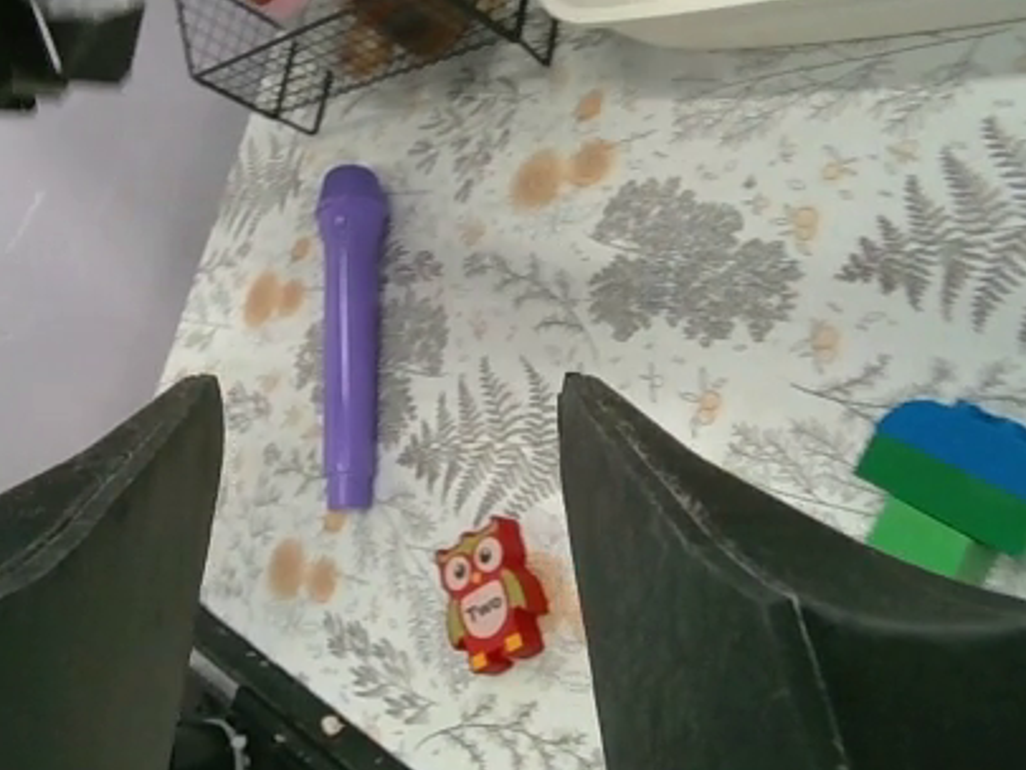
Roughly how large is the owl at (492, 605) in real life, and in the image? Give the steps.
Physical size ~ 6.7 cm
Edges: (465, 535), (513, 657)
Size in the image = sqrt((513 - 465)**2 + (657 - 535)**2) = 131 px
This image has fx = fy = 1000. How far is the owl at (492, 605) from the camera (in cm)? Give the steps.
Depth = focal length * physical size / size in the image = 1000 * 6.7 / 131 = 51.1 cm
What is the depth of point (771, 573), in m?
0.08
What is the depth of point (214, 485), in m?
0.14
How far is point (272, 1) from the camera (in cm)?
64.6
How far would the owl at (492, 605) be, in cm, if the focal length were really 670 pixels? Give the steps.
Depth = focal length * physical size / size in the image = 670 * 6.7 / 131 = 34.3 cm
